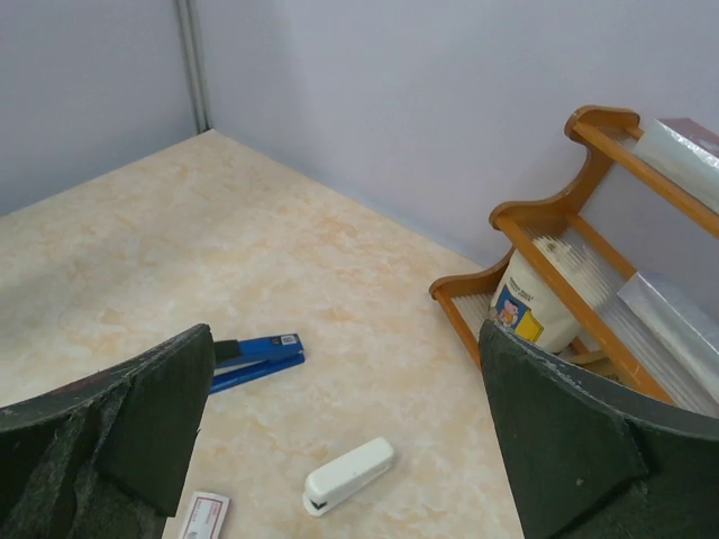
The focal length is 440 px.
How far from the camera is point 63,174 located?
0.838 metres

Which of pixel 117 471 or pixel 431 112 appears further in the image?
pixel 431 112

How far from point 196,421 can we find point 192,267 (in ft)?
1.987

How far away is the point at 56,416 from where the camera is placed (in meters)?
0.071

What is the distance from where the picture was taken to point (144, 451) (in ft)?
0.318

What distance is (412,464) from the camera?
0.505 m

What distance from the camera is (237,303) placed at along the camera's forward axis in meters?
0.650

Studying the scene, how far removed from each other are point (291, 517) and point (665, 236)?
0.572 metres

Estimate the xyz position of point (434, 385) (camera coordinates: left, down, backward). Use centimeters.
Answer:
(-9.9, 14.9, -58.2)

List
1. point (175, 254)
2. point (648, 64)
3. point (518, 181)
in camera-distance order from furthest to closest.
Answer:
point (175, 254)
point (518, 181)
point (648, 64)

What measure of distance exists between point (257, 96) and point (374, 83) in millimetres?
295

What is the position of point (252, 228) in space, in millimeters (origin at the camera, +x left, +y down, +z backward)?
(188, -79, -774)

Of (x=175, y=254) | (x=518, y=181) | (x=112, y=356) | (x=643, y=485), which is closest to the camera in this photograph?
(x=643, y=485)

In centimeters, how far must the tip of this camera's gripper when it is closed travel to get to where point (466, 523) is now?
41.8

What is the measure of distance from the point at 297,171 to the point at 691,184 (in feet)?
2.249

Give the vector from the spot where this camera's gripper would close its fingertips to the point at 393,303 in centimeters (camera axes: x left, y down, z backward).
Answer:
(-5.7, 2.7, -53.0)

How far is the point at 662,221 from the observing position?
22.28 inches

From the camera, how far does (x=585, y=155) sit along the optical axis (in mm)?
591

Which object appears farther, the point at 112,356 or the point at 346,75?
the point at 346,75

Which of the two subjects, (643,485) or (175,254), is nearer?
(643,485)

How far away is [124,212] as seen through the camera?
0.770 metres

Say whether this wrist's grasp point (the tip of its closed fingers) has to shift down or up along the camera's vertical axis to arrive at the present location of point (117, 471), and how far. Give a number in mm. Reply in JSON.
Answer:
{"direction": "down", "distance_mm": 19}

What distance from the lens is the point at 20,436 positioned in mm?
61

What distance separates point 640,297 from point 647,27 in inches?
11.84

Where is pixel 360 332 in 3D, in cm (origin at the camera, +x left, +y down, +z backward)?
(-0.1, 8.6, -63.3)

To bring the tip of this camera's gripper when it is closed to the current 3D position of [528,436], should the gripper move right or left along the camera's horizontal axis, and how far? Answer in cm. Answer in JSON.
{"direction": "right", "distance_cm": 4.6}

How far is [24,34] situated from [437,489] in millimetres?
895
